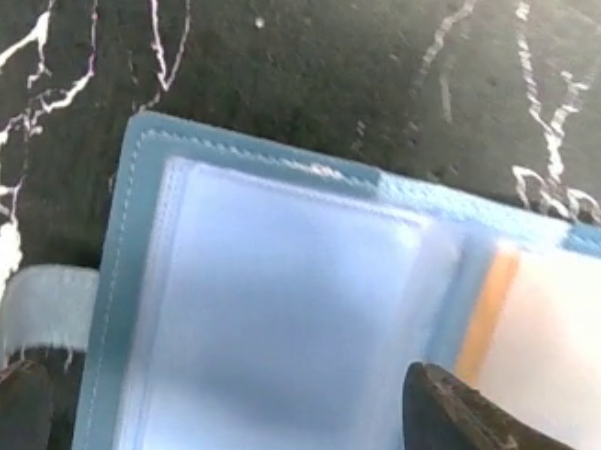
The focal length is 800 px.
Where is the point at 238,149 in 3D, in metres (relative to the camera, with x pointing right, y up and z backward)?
(-0.014, 0.017, -0.181)

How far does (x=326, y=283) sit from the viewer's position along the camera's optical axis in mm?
183

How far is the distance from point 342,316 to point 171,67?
7.0 cm

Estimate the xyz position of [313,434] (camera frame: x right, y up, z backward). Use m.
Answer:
(0.003, -0.051, -0.192)

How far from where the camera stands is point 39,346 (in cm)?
20.8

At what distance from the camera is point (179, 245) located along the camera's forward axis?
0.183m

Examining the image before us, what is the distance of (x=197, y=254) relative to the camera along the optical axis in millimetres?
183

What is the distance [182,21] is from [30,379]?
0.091 m

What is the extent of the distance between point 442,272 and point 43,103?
0.337 ft

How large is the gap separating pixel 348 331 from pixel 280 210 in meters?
0.033

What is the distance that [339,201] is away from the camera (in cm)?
17.9

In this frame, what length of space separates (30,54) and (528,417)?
0.146 m

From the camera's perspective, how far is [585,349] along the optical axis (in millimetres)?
181

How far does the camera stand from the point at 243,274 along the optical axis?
18.4cm

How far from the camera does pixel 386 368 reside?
0.614 feet

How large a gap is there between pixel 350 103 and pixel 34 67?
0.249ft

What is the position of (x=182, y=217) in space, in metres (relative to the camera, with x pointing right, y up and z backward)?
(-0.027, 0.001, -0.182)

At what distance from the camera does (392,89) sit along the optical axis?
0.182 metres
